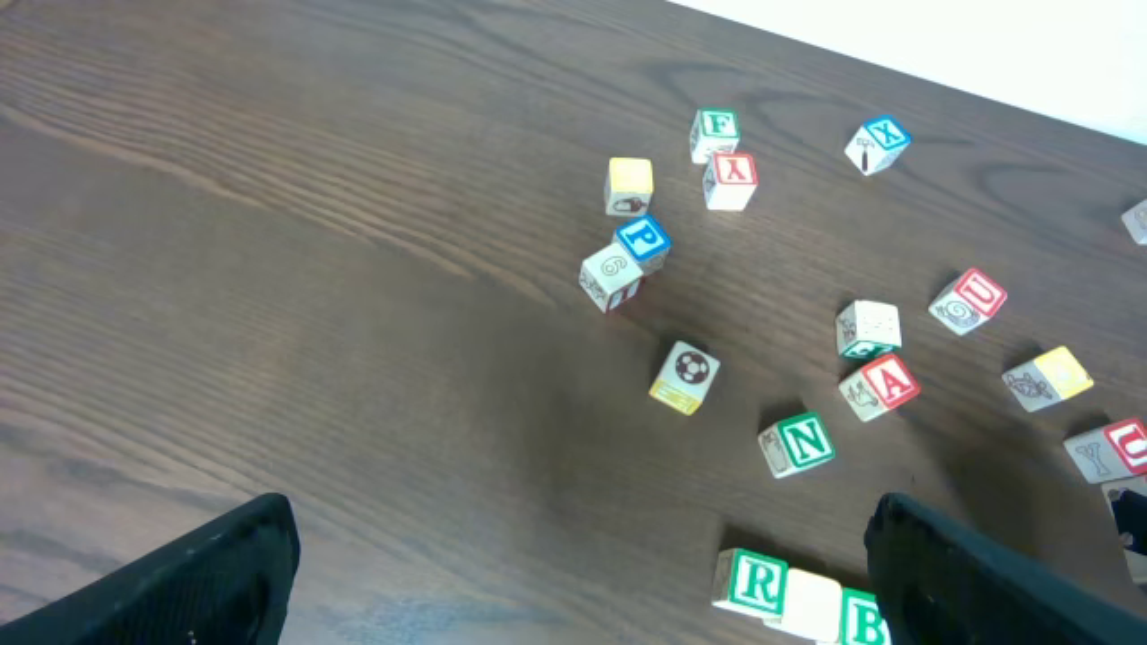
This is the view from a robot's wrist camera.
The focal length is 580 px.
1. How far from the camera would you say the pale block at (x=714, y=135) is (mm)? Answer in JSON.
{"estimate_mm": 442}
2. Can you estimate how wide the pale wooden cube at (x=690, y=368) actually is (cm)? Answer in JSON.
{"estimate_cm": 2.9}
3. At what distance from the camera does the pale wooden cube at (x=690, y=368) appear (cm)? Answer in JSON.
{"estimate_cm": 35.6}
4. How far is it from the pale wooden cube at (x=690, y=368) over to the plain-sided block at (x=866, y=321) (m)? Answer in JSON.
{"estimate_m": 0.127}
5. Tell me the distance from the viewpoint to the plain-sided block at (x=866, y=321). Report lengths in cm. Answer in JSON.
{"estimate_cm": 38.3}
